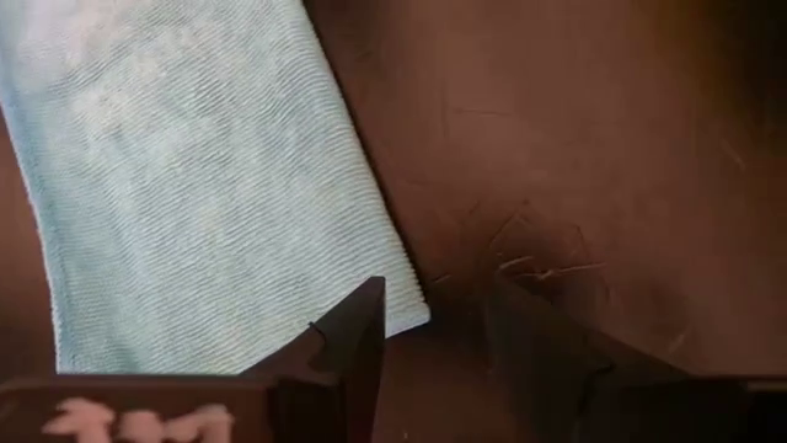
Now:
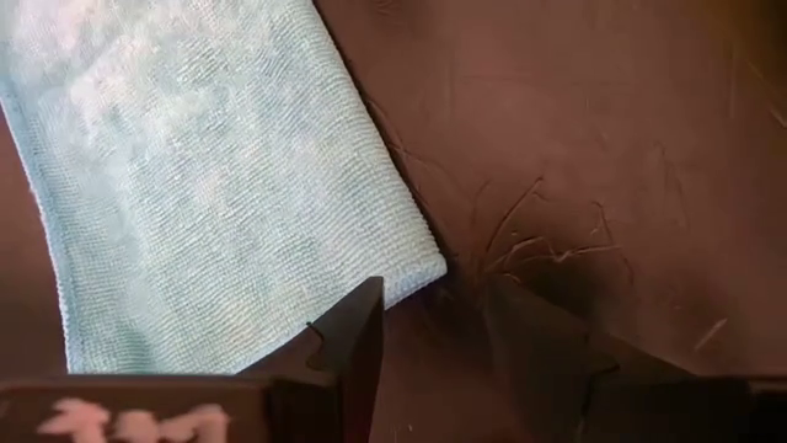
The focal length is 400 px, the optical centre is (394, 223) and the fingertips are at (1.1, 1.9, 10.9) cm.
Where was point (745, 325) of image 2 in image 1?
[712, 331]
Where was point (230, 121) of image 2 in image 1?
[233, 152]
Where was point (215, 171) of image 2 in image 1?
[215, 199]
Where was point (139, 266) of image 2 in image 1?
[133, 283]
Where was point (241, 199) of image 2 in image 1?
[239, 230]
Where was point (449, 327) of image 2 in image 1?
[440, 342]
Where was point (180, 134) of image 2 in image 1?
[182, 160]
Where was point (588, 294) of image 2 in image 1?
[568, 309]
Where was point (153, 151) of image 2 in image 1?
[154, 173]
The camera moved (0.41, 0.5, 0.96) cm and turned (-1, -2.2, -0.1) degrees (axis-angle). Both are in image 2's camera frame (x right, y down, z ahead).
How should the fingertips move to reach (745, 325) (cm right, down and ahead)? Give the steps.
Same point in image 1: (712, 331)
Lens distortion: small
With the camera's turn undone = (712, 331) rotated by (1, 2.2, 0.1) degrees = (736, 327)
Shift in x = 736 − 745 = -9 px, too small to triangulate
Depth by eye ≈ 10.6 cm
Right of the camera = (x − centre x) × depth / focal length = (745 − 394) × 10.6 / 400 = 9.3 cm
Down from the camera = (y − centre y) × depth / focal length = (325 − 223) × 10.6 / 400 = 2.7 cm
From the fingertips = (right, down, depth) − fingertips = (9.3, 2.7, 10.6) − (1.1, 1.9, 10.9) = (8.2, 0.8, -0.3) cm
Between the fingers? no
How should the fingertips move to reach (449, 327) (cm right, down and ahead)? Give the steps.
Same point in image 1: (440, 342)
Lens distortion: small
With the camera's turn undone = (440, 342) rotated by (1, 2.2, 0.1) degrees = (455, 335)
Shift in y = 335 − 327 = 8 px, too small to triangulate
Depth by eye ≈ 13.0 cm
Right of the camera = (x − centre x) × depth / focal length = (449 − 394) × 13.0 / 400 = 1.8 cm
Down from the camera = (y − centre y) × depth / focal length = (327 − 223) × 13.0 / 400 = 3.4 cm
From the fingertips = (right, down, depth) − fingertips = (1.8, 3.4, 13.0) − (1.1, 1.9, 10.9) = (0.7, 1.5, 2.1) cm
Between the fingers? no
